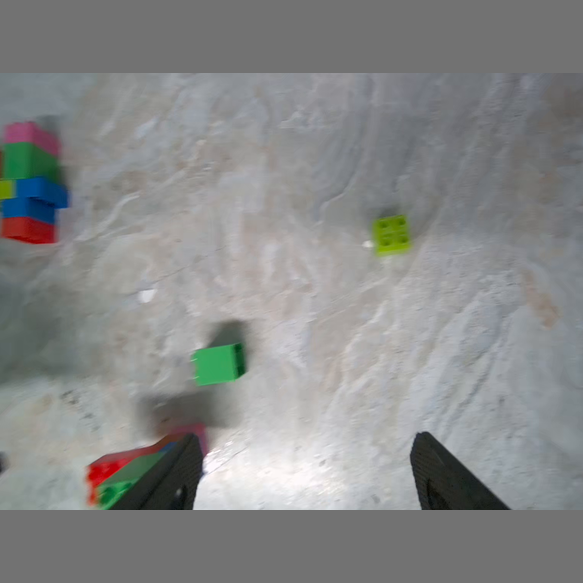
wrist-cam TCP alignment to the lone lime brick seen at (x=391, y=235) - 8.6 centimeters right, then 2.9 centimeters up
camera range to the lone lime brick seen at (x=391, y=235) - 25.0 centimeters
